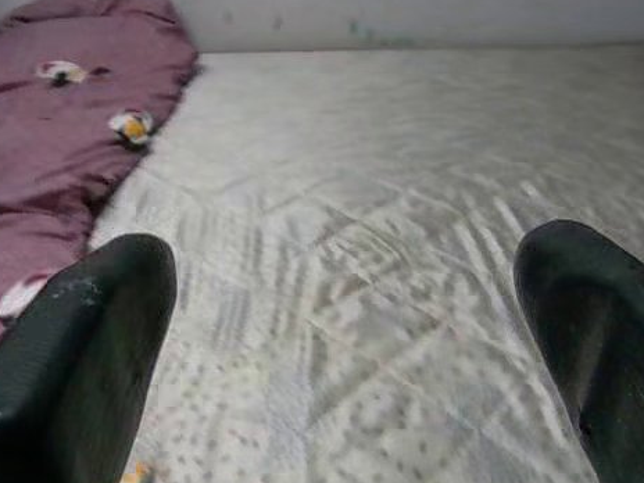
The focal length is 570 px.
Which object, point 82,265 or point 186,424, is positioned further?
point 186,424

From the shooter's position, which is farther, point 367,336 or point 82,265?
point 367,336

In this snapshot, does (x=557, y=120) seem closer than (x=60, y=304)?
No

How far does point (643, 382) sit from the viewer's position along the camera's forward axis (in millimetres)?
68

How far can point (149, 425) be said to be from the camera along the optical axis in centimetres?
46.4

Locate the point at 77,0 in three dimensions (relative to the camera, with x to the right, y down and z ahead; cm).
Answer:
(-54.0, -53.0, 122.2)

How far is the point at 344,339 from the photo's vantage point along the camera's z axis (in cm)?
54.1

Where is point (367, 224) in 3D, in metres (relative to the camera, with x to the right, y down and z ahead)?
(0.056, -0.021, 0.708)

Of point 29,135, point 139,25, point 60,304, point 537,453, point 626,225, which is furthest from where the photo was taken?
point 139,25

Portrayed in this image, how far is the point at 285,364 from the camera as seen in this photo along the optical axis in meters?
0.517

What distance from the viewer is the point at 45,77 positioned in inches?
41.44

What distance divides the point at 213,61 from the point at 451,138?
625 millimetres

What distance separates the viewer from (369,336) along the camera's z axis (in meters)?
0.544

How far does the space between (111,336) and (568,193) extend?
78.4 centimetres

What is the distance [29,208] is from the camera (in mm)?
675

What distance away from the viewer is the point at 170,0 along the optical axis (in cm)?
127.3

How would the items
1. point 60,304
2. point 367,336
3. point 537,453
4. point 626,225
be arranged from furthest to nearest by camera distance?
point 626,225 > point 367,336 > point 537,453 > point 60,304

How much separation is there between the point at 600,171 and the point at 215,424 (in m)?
0.657

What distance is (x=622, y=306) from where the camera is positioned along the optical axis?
0.238 ft

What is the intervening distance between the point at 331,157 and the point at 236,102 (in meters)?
0.297

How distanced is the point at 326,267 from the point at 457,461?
0.265m

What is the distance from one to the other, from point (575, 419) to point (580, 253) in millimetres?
25

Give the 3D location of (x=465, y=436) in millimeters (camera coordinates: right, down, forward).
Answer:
(113, 154, 448)
